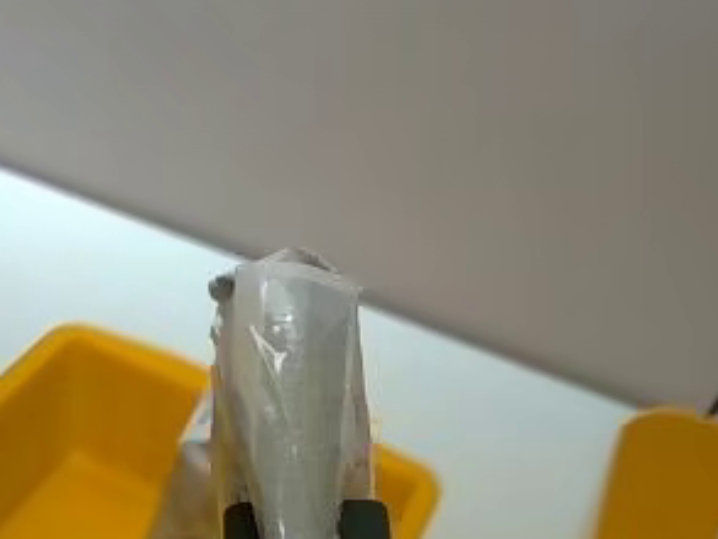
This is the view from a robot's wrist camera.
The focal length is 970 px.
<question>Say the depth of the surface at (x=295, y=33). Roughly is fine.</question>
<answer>0.54 m.</answer>
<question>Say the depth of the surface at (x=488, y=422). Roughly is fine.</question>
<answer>0.53 m.</answer>
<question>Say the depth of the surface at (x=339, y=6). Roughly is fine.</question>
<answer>0.52 m.</answer>
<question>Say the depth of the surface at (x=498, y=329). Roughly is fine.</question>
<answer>0.59 m.</answer>
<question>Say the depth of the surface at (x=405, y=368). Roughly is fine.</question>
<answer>0.55 m.</answer>
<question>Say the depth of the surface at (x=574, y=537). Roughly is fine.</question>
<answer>0.47 m.</answer>
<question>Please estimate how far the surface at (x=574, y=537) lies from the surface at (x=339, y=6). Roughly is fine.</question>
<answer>0.30 m.</answer>
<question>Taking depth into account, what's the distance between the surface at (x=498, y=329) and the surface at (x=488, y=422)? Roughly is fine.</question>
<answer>0.08 m.</answer>
